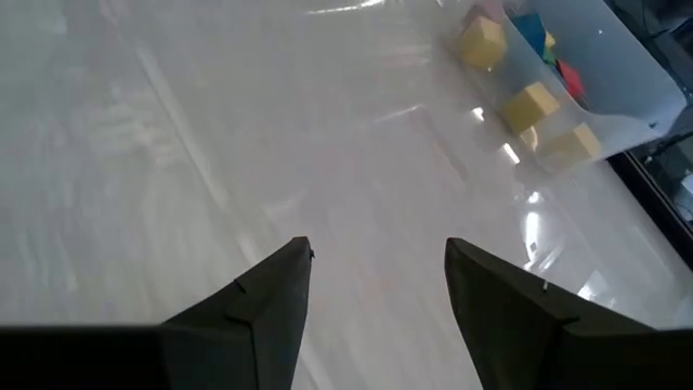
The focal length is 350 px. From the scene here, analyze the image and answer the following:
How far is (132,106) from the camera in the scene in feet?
0.594

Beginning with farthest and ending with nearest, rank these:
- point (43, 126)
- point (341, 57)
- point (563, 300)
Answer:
point (341, 57) → point (43, 126) → point (563, 300)

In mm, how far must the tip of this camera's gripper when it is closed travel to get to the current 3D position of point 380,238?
105

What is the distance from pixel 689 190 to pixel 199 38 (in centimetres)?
329.2

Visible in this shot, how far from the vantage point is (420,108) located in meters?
0.284

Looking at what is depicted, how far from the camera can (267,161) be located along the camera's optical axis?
0.663ft

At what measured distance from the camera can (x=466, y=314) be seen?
0.096 m

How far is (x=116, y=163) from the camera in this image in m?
0.166

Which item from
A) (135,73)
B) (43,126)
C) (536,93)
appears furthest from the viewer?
(536,93)

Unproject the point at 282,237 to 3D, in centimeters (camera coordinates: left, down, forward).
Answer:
(3.4, 2.4, 18.7)

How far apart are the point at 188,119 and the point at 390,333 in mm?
160

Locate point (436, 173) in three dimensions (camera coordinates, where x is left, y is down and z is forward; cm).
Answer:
(-6.8, -1.5, 26.0)

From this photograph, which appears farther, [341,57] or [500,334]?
[341,57]

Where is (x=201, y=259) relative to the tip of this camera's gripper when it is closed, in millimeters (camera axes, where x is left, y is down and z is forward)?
(78, 13, 55)

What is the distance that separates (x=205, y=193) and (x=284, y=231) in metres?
0.045

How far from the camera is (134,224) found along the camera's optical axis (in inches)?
6.23

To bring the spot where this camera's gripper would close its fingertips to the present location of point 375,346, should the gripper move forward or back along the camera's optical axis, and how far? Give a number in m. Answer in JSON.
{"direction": "forward", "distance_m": 0.074}

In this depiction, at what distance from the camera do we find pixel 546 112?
0.299 m

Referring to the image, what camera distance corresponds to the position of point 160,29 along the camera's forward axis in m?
0.209

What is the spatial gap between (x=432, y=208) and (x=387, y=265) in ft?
0.195

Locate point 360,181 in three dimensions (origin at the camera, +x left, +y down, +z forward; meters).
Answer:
(-0.009, -0.008, 0.225)

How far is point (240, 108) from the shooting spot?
0.209 meters

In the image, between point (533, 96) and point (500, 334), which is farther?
point (533, 96)

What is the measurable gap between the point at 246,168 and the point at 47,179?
8.7cm

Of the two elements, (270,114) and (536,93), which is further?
(536,93)

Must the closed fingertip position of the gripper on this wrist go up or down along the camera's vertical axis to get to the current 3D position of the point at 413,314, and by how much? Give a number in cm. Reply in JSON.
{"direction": "down", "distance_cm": 5.1}
